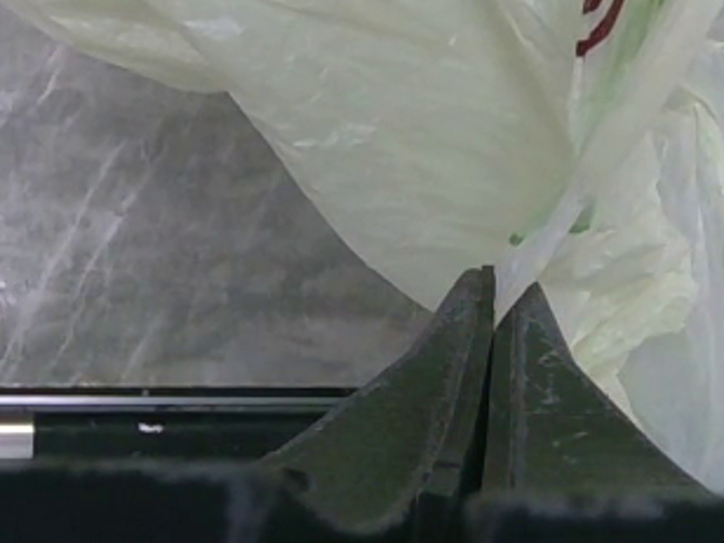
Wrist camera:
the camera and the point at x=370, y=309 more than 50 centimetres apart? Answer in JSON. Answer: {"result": false}
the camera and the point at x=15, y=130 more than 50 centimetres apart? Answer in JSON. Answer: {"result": false}
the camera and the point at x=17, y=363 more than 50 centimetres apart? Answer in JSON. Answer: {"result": false}
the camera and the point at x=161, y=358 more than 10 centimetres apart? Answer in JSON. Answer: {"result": true}
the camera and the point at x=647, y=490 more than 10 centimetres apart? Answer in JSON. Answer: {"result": false}
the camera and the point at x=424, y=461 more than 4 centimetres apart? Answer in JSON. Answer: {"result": true}
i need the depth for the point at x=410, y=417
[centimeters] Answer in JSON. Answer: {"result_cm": 9}
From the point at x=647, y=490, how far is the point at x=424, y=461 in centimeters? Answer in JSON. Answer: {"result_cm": 2}
